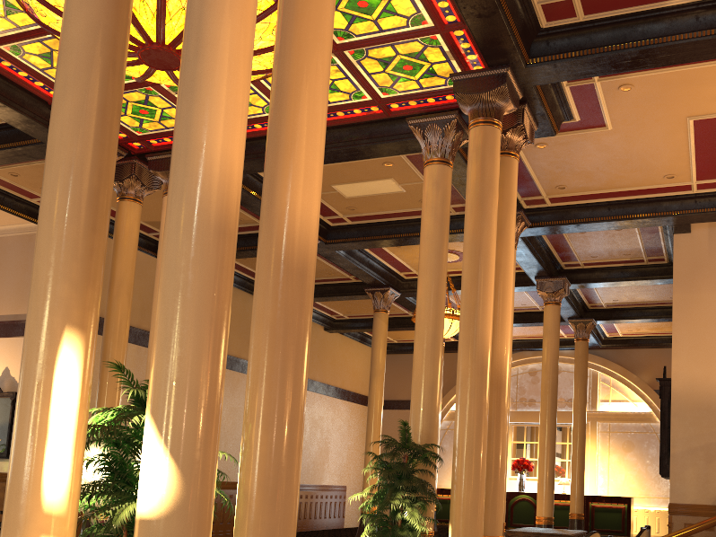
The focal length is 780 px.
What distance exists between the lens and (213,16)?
13.4ft

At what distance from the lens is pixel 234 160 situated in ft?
13.1

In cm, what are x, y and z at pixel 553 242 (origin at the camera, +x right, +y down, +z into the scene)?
(376, -51, 1509)

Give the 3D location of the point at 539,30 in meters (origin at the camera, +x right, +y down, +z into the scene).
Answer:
(1.87, -2.44, 8.48)

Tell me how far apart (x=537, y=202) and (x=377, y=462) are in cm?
633

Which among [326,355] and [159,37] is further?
[326,355]

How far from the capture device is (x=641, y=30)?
8132mm

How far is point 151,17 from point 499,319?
4.70 metres

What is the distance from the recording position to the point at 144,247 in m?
16.4

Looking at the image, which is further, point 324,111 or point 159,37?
point 159,37

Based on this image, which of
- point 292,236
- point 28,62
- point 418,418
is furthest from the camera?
point 28,62

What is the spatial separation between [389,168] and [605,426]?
14689mm

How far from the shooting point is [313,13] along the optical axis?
4.97m

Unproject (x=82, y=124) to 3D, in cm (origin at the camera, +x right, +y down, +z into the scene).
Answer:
(-144, -73, 433)

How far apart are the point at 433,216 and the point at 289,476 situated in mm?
5743

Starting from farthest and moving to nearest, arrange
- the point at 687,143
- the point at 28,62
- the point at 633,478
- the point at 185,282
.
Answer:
the point at 633,478 > the point at 687,143 > the point at 28,62 > the point at 185,282

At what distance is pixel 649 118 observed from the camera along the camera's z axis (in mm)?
10137

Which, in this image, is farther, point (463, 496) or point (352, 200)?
point (352, 200)

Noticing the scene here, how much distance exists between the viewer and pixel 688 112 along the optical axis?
9924 mm

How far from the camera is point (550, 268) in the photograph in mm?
16200

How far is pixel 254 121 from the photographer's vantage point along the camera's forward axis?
1092 cm

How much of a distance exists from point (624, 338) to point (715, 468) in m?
11.5

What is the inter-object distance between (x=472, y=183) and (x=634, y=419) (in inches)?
671
